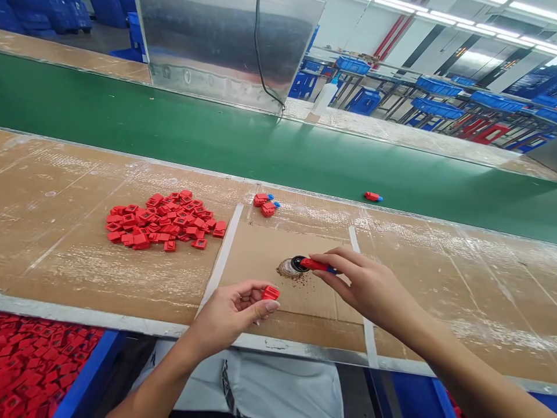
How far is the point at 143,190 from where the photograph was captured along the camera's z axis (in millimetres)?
358

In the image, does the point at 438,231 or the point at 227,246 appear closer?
the point at 227,246

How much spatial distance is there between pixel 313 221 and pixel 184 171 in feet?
1.167

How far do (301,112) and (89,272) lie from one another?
3.936 feet

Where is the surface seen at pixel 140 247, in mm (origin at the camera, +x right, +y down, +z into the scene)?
(-231, 86, 272)

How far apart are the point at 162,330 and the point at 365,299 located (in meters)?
0.264

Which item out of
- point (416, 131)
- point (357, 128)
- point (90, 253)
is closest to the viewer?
point (90, 253)

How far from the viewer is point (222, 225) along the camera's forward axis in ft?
1.134

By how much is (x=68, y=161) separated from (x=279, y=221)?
51.7cm

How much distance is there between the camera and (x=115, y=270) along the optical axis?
0.244 metres

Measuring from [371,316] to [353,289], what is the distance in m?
0.037

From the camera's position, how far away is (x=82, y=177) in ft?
1.084

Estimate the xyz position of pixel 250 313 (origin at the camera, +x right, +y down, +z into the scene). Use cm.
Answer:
(-3.5, 16.9, 22.0)

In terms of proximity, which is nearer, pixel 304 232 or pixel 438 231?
pixel 304 232

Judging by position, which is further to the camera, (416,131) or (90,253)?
(416,131)

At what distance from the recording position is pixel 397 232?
52.7cm

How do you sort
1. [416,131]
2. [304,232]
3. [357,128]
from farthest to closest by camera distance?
[416,131] > [357,128] > [304,232]

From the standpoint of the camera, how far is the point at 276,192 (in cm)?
48.6

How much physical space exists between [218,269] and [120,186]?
1.033ft

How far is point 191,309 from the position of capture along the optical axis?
0.803 ft

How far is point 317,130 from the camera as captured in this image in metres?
0.969

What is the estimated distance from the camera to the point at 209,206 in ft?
1.260

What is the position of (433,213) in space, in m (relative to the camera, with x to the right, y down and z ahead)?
(0.529, 0.023, 0.756)
